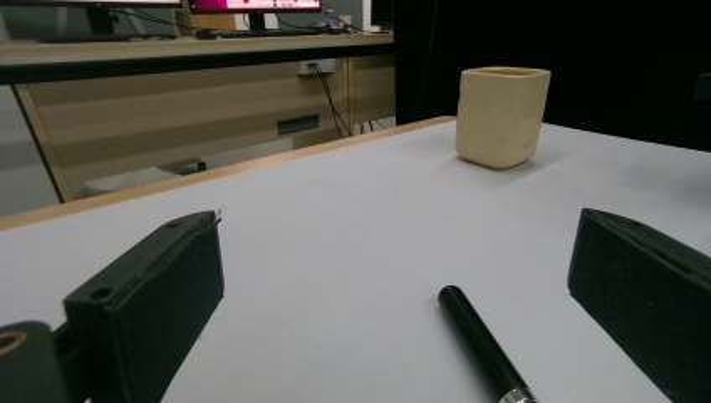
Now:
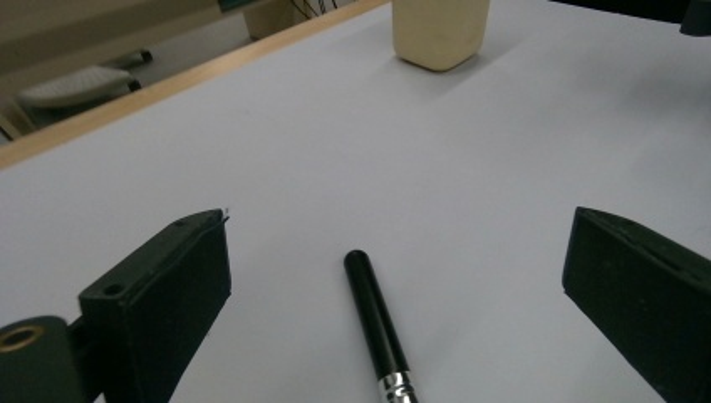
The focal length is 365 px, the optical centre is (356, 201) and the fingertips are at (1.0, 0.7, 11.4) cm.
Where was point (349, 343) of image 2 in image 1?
[451, 368]
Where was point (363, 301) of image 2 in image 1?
[464, 326]
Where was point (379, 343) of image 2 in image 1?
[491, 363]
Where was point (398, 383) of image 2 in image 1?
[521, 399]
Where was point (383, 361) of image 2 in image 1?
[499, 380]
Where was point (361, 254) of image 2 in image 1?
[455, 288]
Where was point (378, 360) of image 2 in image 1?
[492, 378]
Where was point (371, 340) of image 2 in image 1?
[480, 360]
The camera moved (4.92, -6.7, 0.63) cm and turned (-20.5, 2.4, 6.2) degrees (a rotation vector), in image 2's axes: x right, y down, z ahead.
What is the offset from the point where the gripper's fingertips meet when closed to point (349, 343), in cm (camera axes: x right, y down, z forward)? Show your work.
In image 1: (451, 368)
Lens distortion: small
With the camera's turn undone = (451, 368) rotated by (20.5, -2.4, -6.2) degrees = (437, 217)
Shift in y = 217 − 343 = -126 px
Pixels from centre = 217 − 201 = 16 px
Depth = (focal length × move down − pixels from centre × move ahead) / shift = (365 × (-6.7) − 16 × 0.63) / (-126) = (-2445.5 − 10.08) / (-126) = -2455.58 / (-126) = 19.5 cm
Right of the camera = (x − centre x) × depth / focal length = (349 − 356) × 19.5 / 365 = -0.4 cm
Down from the camera = (y − centre y) × depth / focal length = (343 − 201) × 19.5 / 365 = 7.6 cm
From the fingertips = (right, down, depth) − fingertips = (-0.4, 7.6, 19.5) − (1.0, 0.7, 11.4) = (-1.4, 6.9, 8.1) cm
Is that point where the fingertips would close? no
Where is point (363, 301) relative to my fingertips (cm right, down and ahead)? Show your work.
In image 1: (464, 326)
Lens distortion: small
With the camera's turn undone = (464, 326) rotated by (20.5, -2.4, -6.2) degrees = (448, 180)
Shift in y = 180 − 301 = -121 px
Pixels from centre = 180 − 201 = -21 px
Depth = (focal length × move down − pixels from centre × move ahead) / shift = (365 × (-6.7) − (-21) × 0.63) / (-121) = (-2445.5 − (-13.23)) / (-121) = -2432.27 / (-121) = 20.1 cm
Right of the camera = (x − centre x) × depth / focal length = (363 − 356) × 20.1 / 365 = 0.4 cm
Down from the camera = (y − centre y) × depth / focal length = (301 − 201) × 20.1 / 365 = 5.5 cm
From the fingertips = (right, down, depth) − fingertips = (0.4, 5.5, 20.1) − (1.0, 0.7, 11.4) = (-0.6, 4.8, 8.7) cm
Is that point where the fingertips would close? no
